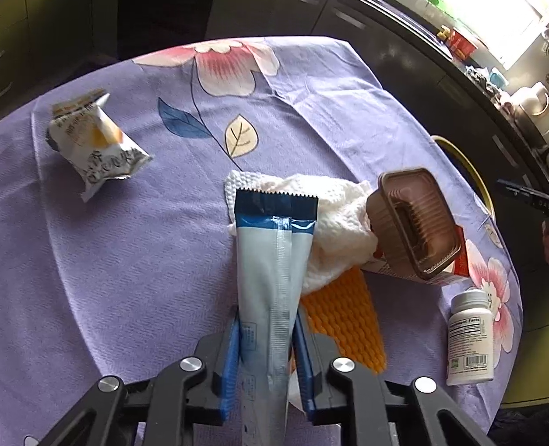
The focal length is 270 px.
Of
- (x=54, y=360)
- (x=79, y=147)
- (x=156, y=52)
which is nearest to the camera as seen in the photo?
(x=54, y=360)

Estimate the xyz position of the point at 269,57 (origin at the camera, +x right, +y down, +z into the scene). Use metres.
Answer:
(-0.004, -0.197, 0.277)

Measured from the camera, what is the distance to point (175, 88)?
0.697 ft

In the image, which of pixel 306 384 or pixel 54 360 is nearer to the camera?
pixel 306 384

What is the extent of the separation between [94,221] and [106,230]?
0.01 meters

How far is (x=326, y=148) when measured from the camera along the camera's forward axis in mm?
249

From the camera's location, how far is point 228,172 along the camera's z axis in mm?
200

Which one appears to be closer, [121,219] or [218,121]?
[121,219]

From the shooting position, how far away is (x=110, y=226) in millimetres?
150

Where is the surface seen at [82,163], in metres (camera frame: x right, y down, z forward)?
(-0.122, -0.041, 0.138)

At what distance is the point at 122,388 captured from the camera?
0.06 m

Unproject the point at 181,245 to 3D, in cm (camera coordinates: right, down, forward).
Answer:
(-5.8, 1.4, 16.2)

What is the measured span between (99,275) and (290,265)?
116mm

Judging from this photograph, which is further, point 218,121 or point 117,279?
point 218,121

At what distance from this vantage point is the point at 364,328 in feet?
0.52

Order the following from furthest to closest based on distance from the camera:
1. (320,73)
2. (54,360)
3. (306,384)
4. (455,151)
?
(455,151)
(320,73)
(54,360)
(306,384)

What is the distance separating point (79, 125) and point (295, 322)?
0.17 m

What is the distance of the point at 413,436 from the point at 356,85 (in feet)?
1.32

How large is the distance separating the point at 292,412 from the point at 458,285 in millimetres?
216

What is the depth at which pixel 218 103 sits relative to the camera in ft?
0.76

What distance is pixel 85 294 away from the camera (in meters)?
0.12

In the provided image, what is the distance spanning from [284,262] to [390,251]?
8.8 cm

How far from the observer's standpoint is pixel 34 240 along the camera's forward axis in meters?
0.12
